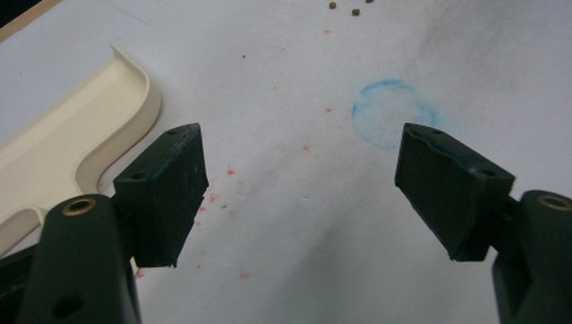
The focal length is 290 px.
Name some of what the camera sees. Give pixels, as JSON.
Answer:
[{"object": "faint blue ring", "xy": [391, 122]}]

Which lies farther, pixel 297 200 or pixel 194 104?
pixel 194 104

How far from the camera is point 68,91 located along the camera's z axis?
0.804 feet

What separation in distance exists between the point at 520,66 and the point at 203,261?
0.666 feet

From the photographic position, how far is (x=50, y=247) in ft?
0.199

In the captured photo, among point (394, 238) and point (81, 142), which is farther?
point (81, 142)

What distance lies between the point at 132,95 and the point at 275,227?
15.8cm

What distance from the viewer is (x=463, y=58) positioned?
17.4 cm

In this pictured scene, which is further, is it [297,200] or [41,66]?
[41,66]

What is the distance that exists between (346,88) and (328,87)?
0.011 metres

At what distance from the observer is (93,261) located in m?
0.057

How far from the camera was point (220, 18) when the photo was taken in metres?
0.249

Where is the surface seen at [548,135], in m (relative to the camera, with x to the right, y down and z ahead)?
(0.128, -0.013, 0.142)

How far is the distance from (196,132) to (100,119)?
158mm

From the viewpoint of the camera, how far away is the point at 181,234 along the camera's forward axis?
0.290ft

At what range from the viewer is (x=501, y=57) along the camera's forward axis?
16.9 cm

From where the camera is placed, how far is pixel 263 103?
7.52 inches

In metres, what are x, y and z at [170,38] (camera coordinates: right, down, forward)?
(-0.099, -0.107, 0.251)
